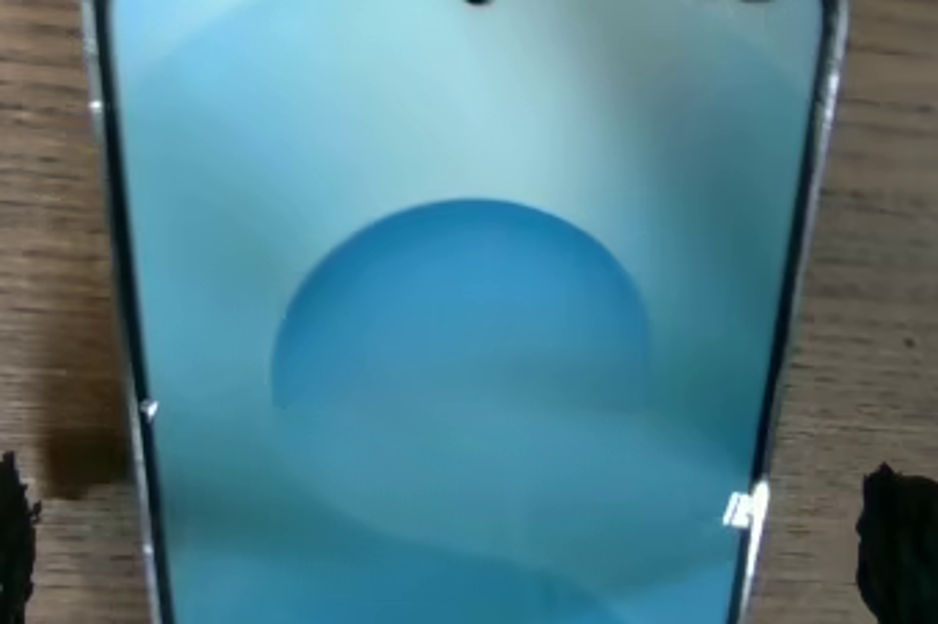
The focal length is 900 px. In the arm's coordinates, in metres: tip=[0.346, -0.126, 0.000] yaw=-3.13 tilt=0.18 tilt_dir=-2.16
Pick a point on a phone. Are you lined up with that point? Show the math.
Phone: pixel (466, 127)
Going straight down, the gripper lands at: (451, 497)
Offset right in the picture ≈ 0.000 m
Offset up in the picture ≈ 0.042 m
Picture right, in the arm's axes = (cos(yaw), sin(yaw)) = (cos(-3.13), sin(-3.13)) = (-1.000, -0.012)
Picture up, in the arm's axes = (-sin(yaw), cos(yaw)) = (0.012, -1.000)
Move = offset right · picture right + offset up · picture up = 0.000 · (-1.000, -0.012) + 0.042 · (0.012, -1.000) = (0.001, -0.042) m
Target = tip + move = (0.346, -0.126) + (0.001, -0.042) = (0.347, -0.168) m
Distance to move = √(0.001² + (-0.042)²) = 0.042 m
Lined up (within 0.02 m)? 0.042 ≥ 0.02, so no
